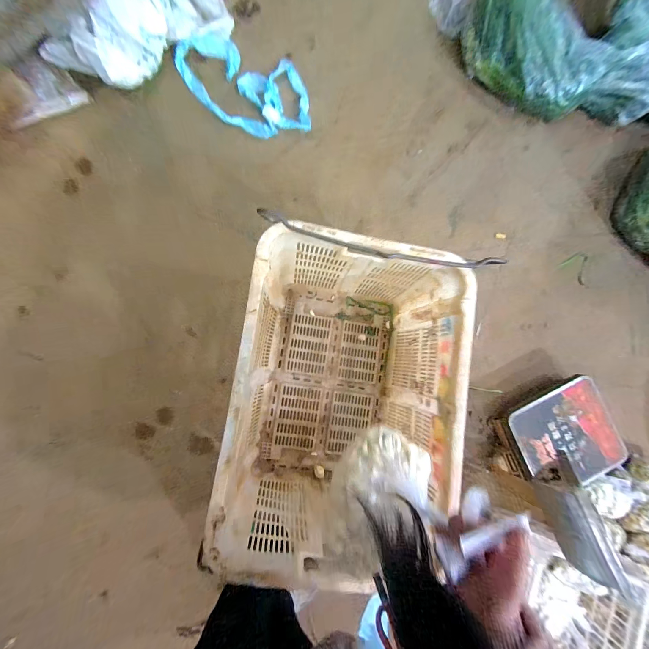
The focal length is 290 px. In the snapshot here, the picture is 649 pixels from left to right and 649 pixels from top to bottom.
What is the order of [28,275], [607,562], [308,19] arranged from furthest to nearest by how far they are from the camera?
[308,19] > [28,275] > [607,562]

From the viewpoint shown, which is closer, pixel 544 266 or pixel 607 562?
pixel 607 562

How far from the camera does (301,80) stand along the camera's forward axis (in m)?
0.975

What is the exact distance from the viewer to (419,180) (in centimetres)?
102.2

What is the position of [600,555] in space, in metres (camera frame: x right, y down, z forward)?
(0.546, 0.457, 0.563)

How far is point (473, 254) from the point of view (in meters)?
1.017

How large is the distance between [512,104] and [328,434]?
4.347 ft

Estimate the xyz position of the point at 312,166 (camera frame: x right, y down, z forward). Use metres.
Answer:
(-0.039, -0.526, 0.949)

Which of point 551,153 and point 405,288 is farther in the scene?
point 551,153

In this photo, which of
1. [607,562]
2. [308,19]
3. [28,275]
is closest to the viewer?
[607,562]

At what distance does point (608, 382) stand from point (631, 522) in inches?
17.85

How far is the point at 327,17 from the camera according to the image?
1.008 m

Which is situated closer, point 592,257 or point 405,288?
point 405,288

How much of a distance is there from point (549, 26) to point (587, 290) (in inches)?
34.54

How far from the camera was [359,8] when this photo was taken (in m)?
1.019

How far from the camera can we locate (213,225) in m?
0.877

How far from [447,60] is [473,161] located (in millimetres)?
370

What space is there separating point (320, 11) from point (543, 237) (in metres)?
1.139

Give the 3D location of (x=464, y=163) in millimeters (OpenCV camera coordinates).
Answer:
(505, -583, 1030)

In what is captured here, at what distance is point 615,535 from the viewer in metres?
0.863

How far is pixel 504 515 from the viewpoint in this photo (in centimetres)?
90.0

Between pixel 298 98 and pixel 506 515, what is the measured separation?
1.520 metres

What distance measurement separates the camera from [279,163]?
95.8 cm
